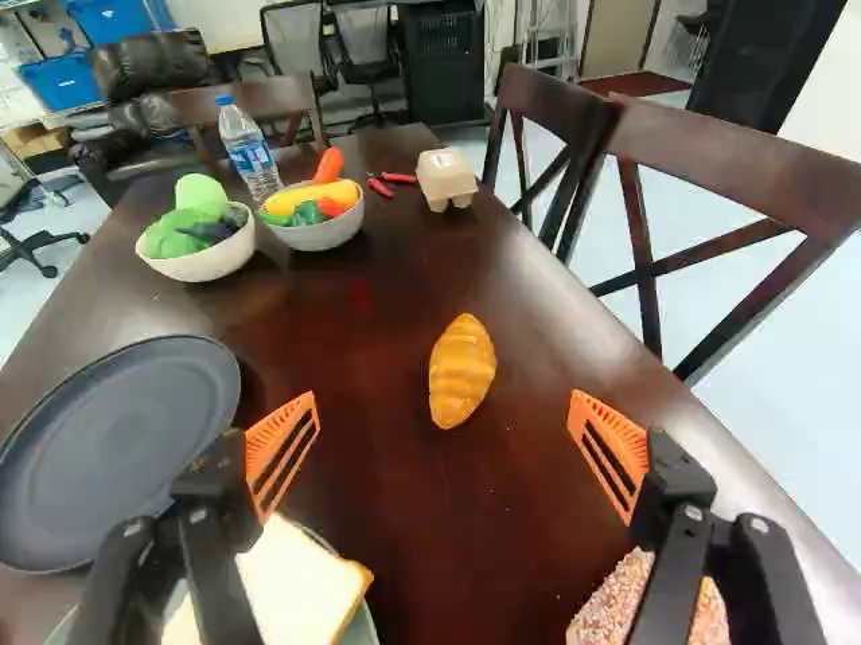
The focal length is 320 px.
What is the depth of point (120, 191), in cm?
186.7
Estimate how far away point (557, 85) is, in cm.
61.0
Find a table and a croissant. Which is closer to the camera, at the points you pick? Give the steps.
Table: at (450, 538), depth ≈ 25.4 cm
Croissant: at (460, 371), depth ≈ 31.1 cm
Depths: 25.4 < 31.1
Answer: table
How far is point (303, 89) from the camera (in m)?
0.840
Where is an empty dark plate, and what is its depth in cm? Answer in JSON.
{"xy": [123, 442], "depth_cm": 32.5}
